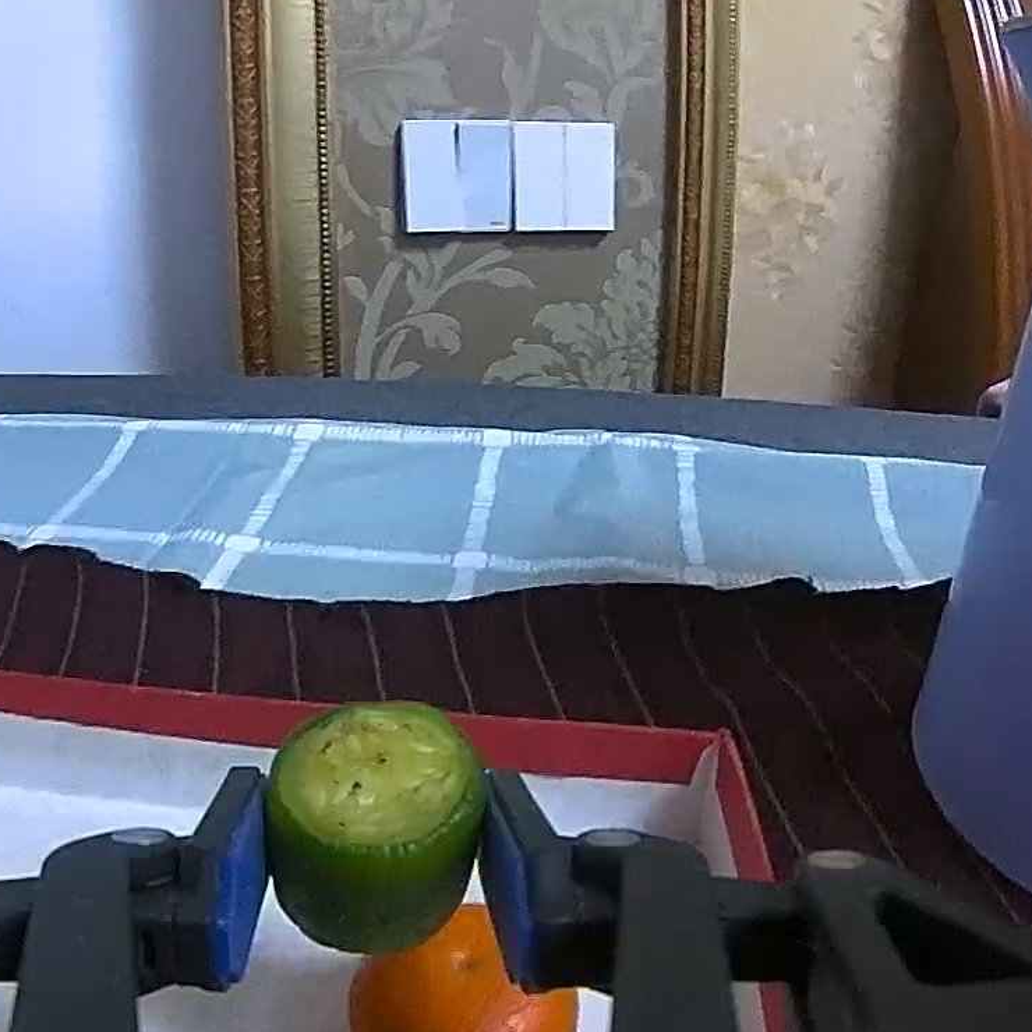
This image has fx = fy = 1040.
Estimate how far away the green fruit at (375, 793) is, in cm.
13.9
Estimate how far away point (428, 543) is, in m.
0.41
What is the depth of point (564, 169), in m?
0.78
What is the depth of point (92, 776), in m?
0.26
